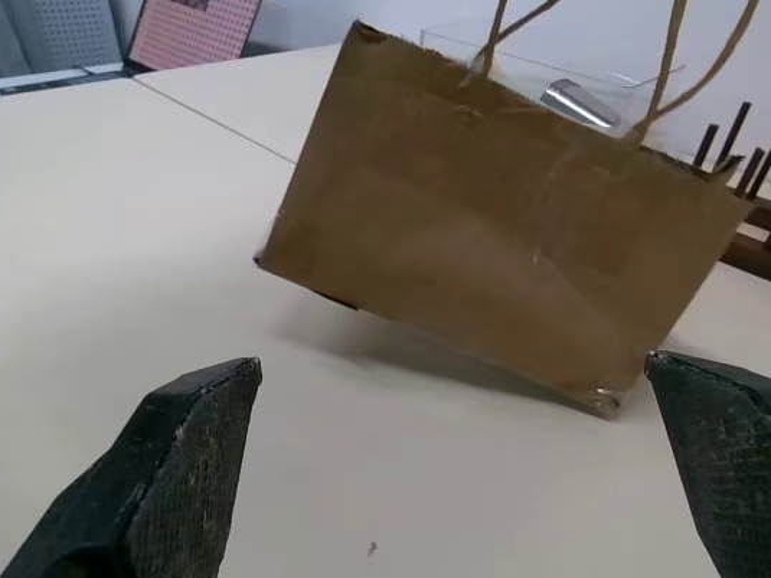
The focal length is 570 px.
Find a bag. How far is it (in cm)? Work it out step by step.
Pixel: (461, 214)
Edge pixels: (336, 63), (732, 233)
Size in the image = √((732 − 336)² + (233 − 63)²) = 431 px
Real size ≈ 19.5 cm
Distance from the camera = focal length × real size ÷ size in the image = 570 × 19.5 ÷ 431 = 25.8 cm
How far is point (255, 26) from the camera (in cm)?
103.9
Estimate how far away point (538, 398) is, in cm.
30.5
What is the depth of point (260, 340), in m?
0.318
